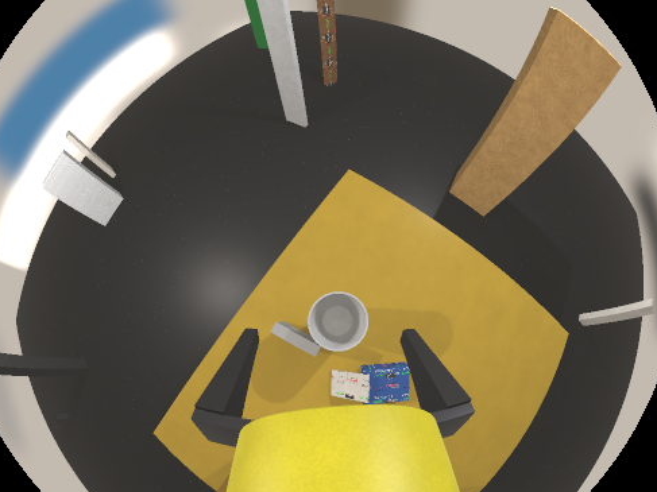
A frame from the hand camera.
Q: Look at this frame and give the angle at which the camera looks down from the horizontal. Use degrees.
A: 72°
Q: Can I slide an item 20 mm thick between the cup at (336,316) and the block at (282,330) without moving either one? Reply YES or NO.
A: NO
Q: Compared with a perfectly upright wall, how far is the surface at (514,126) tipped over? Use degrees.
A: 0°
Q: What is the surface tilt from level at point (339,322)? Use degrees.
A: 0°
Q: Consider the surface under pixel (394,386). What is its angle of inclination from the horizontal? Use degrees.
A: 0°
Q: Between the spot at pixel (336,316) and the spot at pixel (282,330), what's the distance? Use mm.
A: 114 mm
